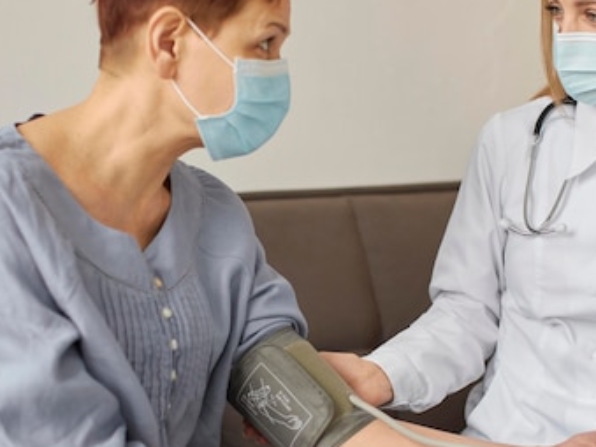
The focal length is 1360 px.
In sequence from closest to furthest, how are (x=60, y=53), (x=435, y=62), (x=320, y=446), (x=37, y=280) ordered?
(x=37, y=280) < (x=320, y=446) < (x=60, y=53) < (x=435, y=62)

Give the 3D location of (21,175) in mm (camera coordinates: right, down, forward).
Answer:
(-286, -50, 1416)

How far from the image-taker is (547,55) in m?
2.06

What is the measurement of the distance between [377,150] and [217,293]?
46.5 inches

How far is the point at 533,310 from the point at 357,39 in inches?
38.3

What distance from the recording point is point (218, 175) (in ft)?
8.51

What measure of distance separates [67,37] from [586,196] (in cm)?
100

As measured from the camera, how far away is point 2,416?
4.30ft

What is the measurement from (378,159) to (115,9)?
1.32 meters

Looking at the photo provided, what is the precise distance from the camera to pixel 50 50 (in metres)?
2.42

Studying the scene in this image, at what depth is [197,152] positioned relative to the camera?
8.40 ft

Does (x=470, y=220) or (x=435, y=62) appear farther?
(x=435, y=62)

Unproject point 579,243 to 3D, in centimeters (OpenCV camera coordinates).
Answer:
(40, 3, 193)

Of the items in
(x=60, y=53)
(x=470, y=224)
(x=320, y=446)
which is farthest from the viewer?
(x=60, y=53)

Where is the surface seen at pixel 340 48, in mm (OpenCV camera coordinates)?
(85, -352, 2732)

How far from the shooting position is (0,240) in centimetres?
136

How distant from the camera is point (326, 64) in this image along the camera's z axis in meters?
2.71

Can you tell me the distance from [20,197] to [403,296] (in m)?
1.17

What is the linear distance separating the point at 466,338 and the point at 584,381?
18 centimetres

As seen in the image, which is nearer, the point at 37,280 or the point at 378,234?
the point at 37,280

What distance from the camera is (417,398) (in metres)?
1.88

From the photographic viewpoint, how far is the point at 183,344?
1550 mm

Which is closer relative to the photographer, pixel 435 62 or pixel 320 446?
pixel 320 446
